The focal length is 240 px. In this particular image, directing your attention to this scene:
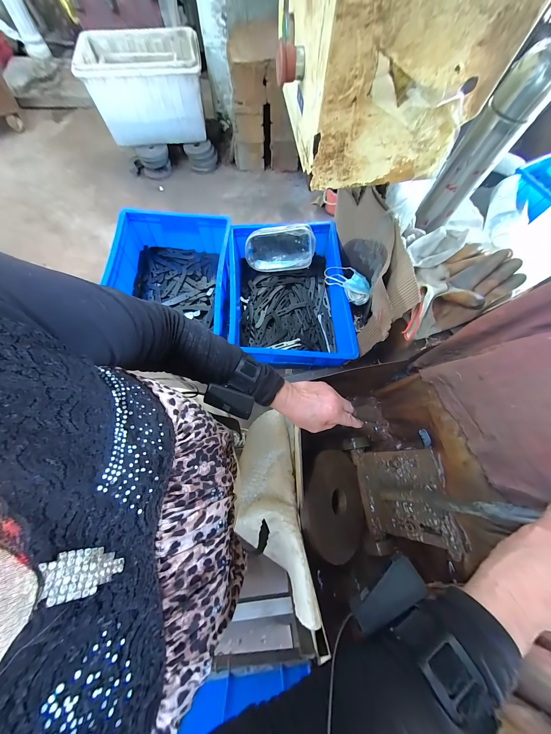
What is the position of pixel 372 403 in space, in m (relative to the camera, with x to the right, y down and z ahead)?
(0.253, 0.096, 0.624)

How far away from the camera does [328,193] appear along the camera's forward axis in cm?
159.7

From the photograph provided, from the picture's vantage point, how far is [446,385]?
14.36 inches

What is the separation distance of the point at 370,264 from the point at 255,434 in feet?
1.547

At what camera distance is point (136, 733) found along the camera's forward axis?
0.140 m

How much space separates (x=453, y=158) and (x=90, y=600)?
0.681 metres

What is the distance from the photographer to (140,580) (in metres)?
0.156

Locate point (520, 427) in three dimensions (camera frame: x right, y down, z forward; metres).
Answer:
(0.300, 0.074, 0.293)

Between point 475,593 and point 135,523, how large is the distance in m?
0.277

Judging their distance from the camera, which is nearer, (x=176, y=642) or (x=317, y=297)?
(x=176, y=642)

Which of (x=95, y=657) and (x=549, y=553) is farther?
(x=549, y=553)

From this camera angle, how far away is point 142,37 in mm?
1437

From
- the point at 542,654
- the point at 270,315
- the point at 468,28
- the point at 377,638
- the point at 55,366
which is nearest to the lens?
the point at 55,366

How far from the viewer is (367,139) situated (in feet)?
0.976

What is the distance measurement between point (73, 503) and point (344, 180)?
45.7 centimetres

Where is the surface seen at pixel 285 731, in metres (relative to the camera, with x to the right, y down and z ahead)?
(0.007, 0.262, 0.171)

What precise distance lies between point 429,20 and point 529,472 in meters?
0.474

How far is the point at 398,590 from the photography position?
0.697ft

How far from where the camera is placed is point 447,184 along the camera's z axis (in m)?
0.413

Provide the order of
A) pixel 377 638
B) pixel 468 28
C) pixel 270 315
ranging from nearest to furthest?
pixel 377 638, pixel 468 28, pixel 270 315

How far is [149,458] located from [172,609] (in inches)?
3.95

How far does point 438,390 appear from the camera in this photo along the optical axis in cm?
37.6

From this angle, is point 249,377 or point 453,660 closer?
point 453,660
